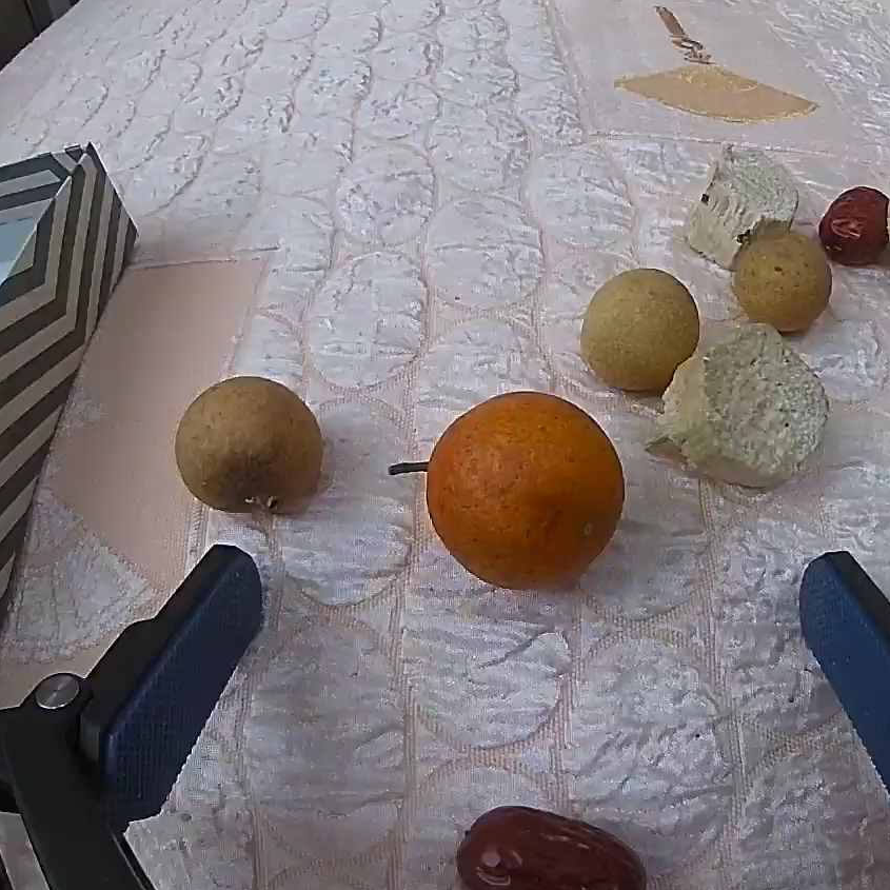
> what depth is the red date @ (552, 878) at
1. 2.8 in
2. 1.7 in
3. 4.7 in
1.
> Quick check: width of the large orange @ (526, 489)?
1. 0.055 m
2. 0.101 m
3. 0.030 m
3.
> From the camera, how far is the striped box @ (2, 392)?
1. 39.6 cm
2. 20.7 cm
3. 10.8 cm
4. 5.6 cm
3.
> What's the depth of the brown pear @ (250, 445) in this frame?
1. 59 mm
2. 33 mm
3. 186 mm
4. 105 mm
4.
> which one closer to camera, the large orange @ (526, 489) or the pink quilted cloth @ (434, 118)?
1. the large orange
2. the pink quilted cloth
1.
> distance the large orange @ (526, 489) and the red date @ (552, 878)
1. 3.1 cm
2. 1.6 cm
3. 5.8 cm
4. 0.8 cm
3.
